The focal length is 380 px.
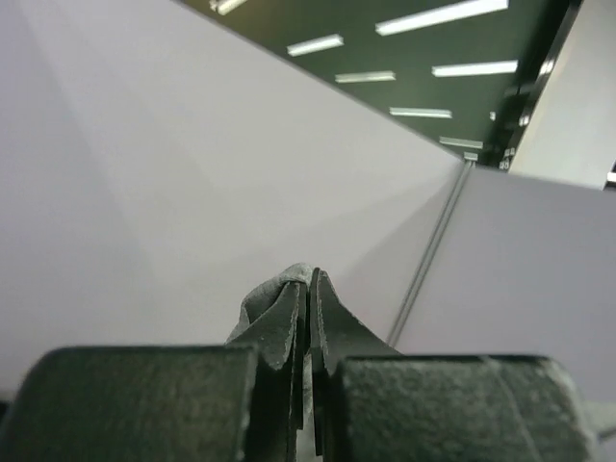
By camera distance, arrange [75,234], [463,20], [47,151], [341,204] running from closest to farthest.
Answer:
[47,151], [75,234], [341,204], [463,20]

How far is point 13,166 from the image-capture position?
26.24 inches

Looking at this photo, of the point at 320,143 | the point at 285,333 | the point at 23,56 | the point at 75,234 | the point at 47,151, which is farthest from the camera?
the point at 320,143

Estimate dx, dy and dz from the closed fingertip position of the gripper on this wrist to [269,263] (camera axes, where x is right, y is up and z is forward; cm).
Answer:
(-11.0, -6.1, 82.5)

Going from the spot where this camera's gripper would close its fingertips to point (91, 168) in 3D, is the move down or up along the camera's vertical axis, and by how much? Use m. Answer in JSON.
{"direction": "up", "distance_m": 0.142}

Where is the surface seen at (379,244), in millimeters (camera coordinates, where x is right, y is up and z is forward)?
(199, -38, 1134)

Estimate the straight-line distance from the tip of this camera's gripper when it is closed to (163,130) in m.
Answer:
0.722

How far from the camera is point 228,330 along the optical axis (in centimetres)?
97.6

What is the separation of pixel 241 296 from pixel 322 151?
424mm

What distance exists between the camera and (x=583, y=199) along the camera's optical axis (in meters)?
0.908

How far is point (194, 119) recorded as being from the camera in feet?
2.575

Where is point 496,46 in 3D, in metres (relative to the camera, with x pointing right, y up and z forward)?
(0.717, 0.729, 1.462)

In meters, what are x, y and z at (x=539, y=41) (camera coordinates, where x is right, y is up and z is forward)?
(0.863, 0.727, 1.420)

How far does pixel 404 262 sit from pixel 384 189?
0.880ft

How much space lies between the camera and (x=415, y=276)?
1241 mm

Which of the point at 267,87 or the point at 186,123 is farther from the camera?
the point at 267,87

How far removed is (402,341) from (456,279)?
0.893 feet

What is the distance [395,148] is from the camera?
41.42 inches

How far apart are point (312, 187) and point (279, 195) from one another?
0.302 feet

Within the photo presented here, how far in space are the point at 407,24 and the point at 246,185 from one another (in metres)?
1.120

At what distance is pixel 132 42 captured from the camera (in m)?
0.695

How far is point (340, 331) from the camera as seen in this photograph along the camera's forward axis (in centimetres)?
8.6

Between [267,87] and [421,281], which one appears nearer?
[267,87]

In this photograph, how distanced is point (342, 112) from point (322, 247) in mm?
360

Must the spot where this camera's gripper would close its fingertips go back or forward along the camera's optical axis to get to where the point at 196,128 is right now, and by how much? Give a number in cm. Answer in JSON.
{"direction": "forward", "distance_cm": 64.3}

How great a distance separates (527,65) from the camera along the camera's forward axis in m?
1.505

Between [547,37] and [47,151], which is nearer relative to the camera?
[47,151]
